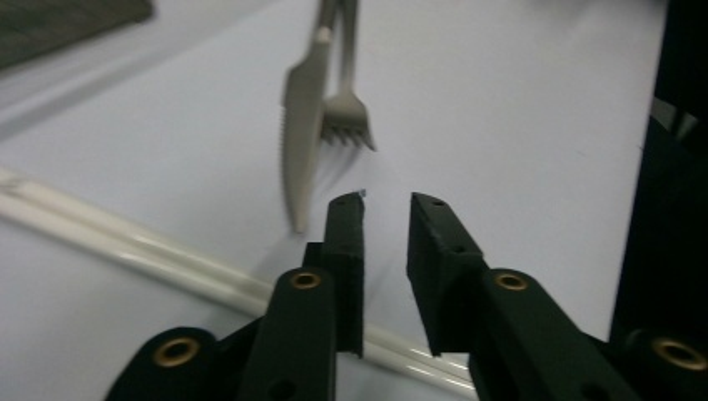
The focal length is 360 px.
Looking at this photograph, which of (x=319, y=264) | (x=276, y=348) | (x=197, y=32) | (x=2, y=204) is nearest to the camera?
(x=276, y=348)

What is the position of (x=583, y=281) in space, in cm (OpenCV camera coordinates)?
(10.0, 3.5, 15.7)

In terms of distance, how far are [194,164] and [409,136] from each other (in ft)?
0.34

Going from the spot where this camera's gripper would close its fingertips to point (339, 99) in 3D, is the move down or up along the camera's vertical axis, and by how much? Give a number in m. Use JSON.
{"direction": "up", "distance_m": 0.059}

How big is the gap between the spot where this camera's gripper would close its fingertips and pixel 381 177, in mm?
55

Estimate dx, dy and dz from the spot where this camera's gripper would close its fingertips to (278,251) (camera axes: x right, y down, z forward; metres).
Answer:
(-0.038, 0.012, 0.023)

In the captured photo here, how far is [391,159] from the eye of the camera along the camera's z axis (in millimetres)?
173

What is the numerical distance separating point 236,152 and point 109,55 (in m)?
0.09

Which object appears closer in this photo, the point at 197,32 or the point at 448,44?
the point at 197,32

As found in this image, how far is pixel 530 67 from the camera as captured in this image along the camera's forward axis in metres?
0.24

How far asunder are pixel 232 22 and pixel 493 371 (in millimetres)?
215

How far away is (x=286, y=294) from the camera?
0.07 m

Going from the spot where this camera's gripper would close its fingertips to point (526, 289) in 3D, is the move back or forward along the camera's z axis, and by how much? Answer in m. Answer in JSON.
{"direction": "back", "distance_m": 0.046}

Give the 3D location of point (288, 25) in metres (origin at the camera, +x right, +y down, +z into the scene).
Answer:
(-0.039, -0.104, 0.214)

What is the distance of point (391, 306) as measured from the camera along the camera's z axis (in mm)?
135

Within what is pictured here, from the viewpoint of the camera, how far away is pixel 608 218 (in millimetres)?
181

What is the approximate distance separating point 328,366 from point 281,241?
9.2 cm

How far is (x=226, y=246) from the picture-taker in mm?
134

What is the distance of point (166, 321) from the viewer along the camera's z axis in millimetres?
117

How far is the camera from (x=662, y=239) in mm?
249

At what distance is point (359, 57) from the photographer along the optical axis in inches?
8.29

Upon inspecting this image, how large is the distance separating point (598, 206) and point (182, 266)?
0.640 ft

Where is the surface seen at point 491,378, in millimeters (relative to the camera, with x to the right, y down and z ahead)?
(25, 33, 66)

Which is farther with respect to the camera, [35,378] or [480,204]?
[480,204]

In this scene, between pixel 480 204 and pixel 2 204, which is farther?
pixel 480 204

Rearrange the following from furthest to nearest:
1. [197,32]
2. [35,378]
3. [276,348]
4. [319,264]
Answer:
[197,32]
[35,378]
[319,264]
[276,348]

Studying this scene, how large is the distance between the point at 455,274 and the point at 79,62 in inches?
7.62
